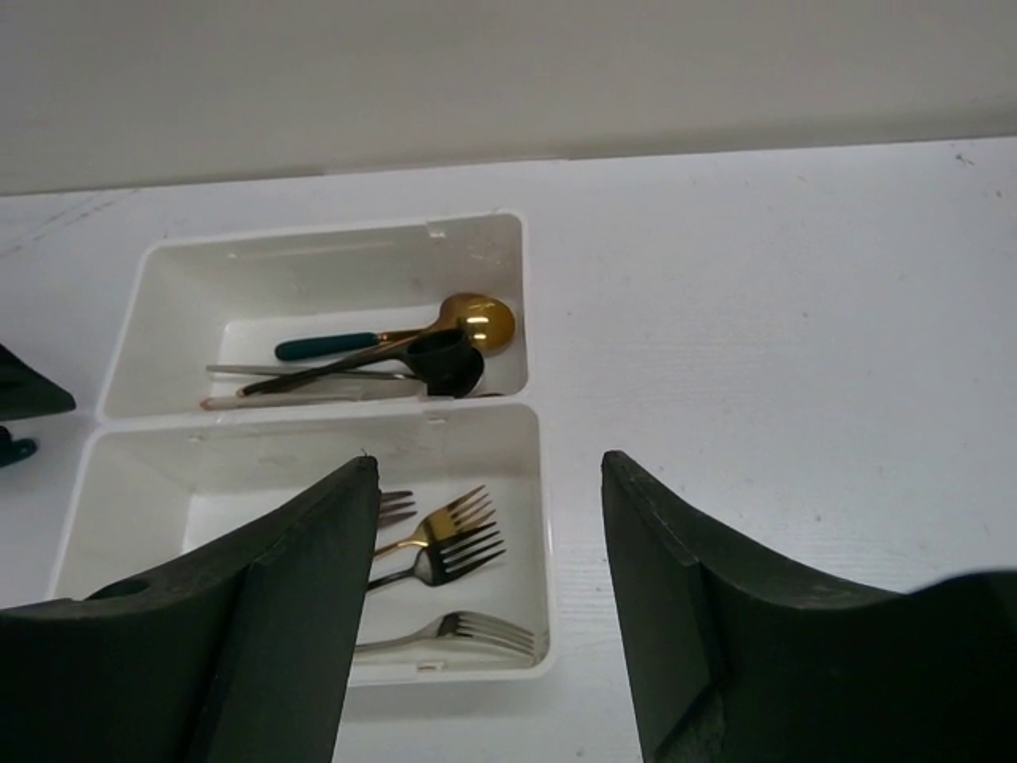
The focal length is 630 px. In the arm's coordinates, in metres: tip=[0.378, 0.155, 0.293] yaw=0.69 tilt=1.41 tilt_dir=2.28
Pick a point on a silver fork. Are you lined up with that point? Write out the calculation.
Silver fork: at (467, 627)
Spot straight below the gripper: (542, 612)
Gap right in the image ≈ -0.049 m
Gap up in the image ≈ 0.007 m (measured in the arm's xy plane; from this camera angle, the point appears below the landing spot)
Image right, in the arm's axes = (cos(yaw), sin(yaw)) = (cos(0.69), sin(0.69)) = (0.771, 0.637)
Image up, in the arm's axes = (-sin(yaw), cos(yaw)) = (-0.637, 0.771)
Move = gap right * image right + gap up * image up = -0.049 * (0.771, 0.637) + 0.007 * (-0.637, 0.771) = (-0.042, -0.026) m
Goal = tip + move = (0.378, 0.155) + (-0.042, -0.026) = (0.336, 0.129) m
Distance to move = sqrt((-0.042)^2 + (-0.026)^2) = 0.049 m
Lined up (within 0.02 m)? 0.049 >= 0.02, so no
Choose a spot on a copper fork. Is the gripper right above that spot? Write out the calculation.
Copper fork: at (461, 515)
Spot straight below the gripper: (542, 612)
Gap right in the image ≈ -0.055 m
Gap up in the image ≈ 0.075 m
Image right, in the arm's axes = (cos(yaw), sin(yaw)) = (cos(0.69), sin(0.69)) = (0.771, 0.637)
Image up, in the arm's axes = (-sin(yaw), cos(yaw)) = (-0.637, 0.771)
Move = gap right * image right + gap up * image up = -0.055 * (0.771, 0.637) + 0.075 * (-0.637, 0.771) = (-0.090, 0.023) m
Goal = tip + move = (0.378, 0.155) + (-0.090, 0.023) = (0.288, 0.178) m
Distance to move = sqrt((-0.090)^2 + 0.023^2) = 0.093 m
Lined up (within 0.02 m)? 0.093 >= 0.02, so no
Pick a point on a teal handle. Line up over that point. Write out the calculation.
Teal handle: at (320, 345)
Spot straight below the gripper: (542, 612)
Gap right in the image ≈ -0.164 m
Gap up in the image ≈ 0.205 m
Image right, in the arm's axes = (cos(yaw), sin(yaw)) = (cos(0.69), sin(0.69)) = (0.771, 0.637)
Image up, in the arm's axes = (-sin(yaw), cos(yaw)) = (-0.637, 0.771)
Move = gap right * image right + gap up * image up = -0.164 * (0.771, 0.637) + 0.205 * (-0.637, 0.771) = (-0.257, 0.054) m
Goal = tip + move = (0.378, 0.155) + (-0.257, 0.054) = (0.121, 0.209) m
Distance to move = sqrt((-0.257)^2 + 0.054^2) = 0.263 m
Lined up already (within 0.02 m)? 0.263 >= 0.02, so no
